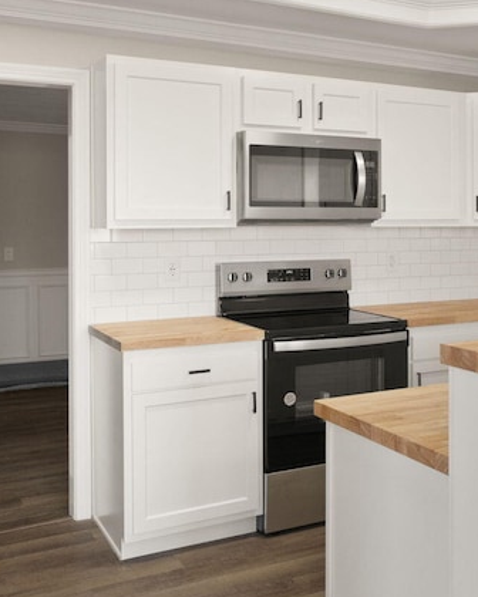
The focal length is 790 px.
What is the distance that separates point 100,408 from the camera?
3832mm

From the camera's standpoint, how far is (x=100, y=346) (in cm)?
378

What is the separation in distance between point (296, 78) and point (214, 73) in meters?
0.44

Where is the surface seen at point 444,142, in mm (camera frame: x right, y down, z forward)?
(1156, -876, 4294)

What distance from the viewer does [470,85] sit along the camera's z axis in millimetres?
4817

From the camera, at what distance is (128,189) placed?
3.58 meters

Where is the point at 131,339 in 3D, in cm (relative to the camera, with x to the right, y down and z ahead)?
(-45, 16, 340)

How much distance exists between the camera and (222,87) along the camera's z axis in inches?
146

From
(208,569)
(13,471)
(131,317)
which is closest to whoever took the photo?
(208,569)

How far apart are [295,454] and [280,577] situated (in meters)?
0.58

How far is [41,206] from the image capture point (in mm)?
7570

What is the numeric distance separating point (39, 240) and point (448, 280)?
424cm

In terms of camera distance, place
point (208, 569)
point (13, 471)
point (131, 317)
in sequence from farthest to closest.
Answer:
point (13, 471)
point (131, 317)
point (208, 569)

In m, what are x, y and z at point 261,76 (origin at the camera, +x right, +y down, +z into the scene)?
(0.11, -1.09, 3.78)

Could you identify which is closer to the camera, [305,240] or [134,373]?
[134,373]

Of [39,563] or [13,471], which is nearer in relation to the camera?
[39,563]

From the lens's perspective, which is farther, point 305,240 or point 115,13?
point 305,240

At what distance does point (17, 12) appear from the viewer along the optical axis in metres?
3.53

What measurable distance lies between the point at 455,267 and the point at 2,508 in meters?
2.86

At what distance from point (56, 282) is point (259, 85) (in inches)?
171

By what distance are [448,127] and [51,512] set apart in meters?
2.91

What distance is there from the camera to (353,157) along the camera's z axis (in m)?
3.98

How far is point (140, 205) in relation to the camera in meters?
3.61
